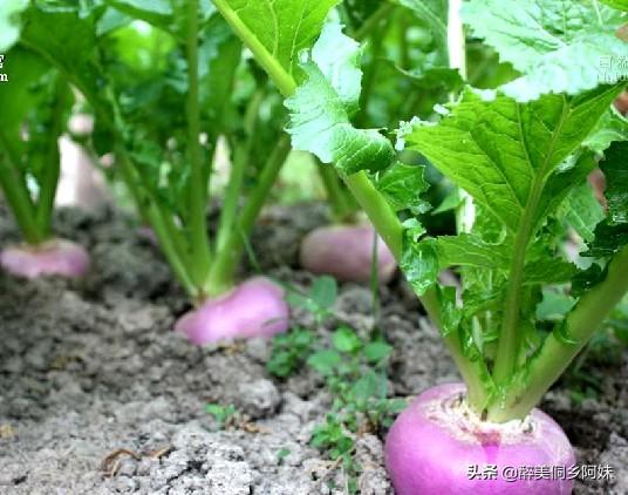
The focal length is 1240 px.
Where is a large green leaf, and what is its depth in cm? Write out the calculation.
Pixel: (511, 148)
Edges: (436, 167), (614, 96)
Size in pixels = √((614 − 436)² + (167 − 96)²) = 192 px
Real size ≈ 8.3 cm
Distance from the camera = focal length × real size / size in pixels = 1240 × 8.3 / 192 = 53.6 cm
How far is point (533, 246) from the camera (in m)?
0.572
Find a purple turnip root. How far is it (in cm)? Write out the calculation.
Pixel: (238, 314)
Edges: (176, 330), (285, 302)
Size in pixels = √((285 − 176)² + (330 − 302)²) = 113 px
Real size ≈ 7.0 cm
Distance from the camera = focal length × real size / size in pixels = 1240 × 7.0 / 113 = 76.8 cm
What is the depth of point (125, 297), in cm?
86.1
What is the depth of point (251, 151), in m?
0.878
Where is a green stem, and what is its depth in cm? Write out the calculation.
Pixel: (517, 270)
Edges: (498, 382), (564, 106)
Size in pixels = √((564 − 498)² + (382 − 106)²) = 284 px
Real size ≈ 13.3 cm
Distance from the camera = focal length × real size / size in pixels = 1240 × 13.3 / 284 = 58.1 cm
